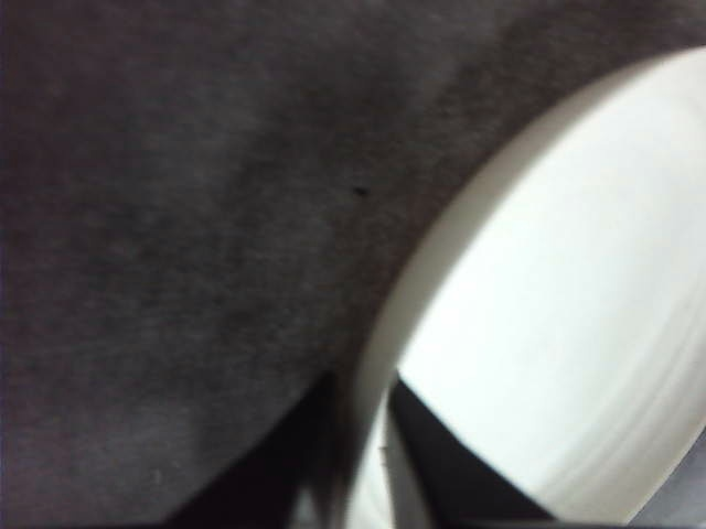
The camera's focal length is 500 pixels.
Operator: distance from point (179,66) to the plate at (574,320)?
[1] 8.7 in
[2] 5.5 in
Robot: 2
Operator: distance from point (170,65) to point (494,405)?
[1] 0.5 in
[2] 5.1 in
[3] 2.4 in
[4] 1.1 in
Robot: 2
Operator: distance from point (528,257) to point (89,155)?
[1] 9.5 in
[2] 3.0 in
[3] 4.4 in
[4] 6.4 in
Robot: 3
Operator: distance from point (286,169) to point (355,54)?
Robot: 1.0 in.
